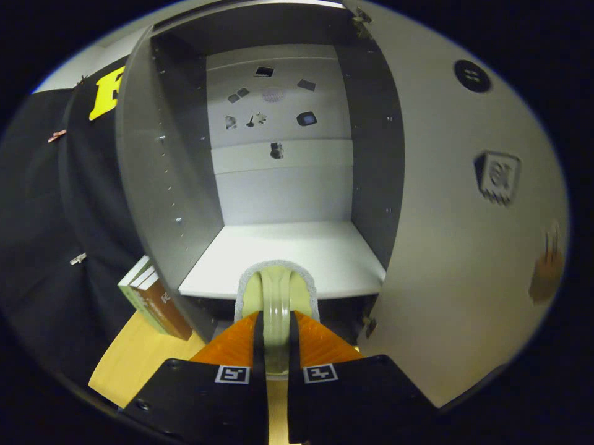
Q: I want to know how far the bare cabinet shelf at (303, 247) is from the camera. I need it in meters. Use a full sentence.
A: The photo places the bare cabinet shelf at (303, 247) at a depth of 0.414 meters.
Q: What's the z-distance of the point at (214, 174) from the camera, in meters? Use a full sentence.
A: The point at (214, 174) sits 0.484 meters from the camera.
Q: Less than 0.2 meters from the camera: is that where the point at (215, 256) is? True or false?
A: False
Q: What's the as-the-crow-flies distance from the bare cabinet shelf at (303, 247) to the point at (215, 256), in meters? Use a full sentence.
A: The distance from the bare cabinet shelf at (303, 247) to the point at (215, 256) is 0.185 meters.
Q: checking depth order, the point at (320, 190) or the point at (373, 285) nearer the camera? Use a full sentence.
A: Of the point at (320, 190) and the point at (373, 285), the shallower in depth is the point at (373, 285).
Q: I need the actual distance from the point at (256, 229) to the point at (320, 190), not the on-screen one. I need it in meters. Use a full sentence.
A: The estimated distance from the point at (320, 190) to the point at (256, 229) is 0.200 meters.
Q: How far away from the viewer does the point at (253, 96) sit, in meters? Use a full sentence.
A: Along the camera's viewing axis, the point at (253, 96) is 0.399 meters out.
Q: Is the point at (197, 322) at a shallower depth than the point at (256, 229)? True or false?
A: True
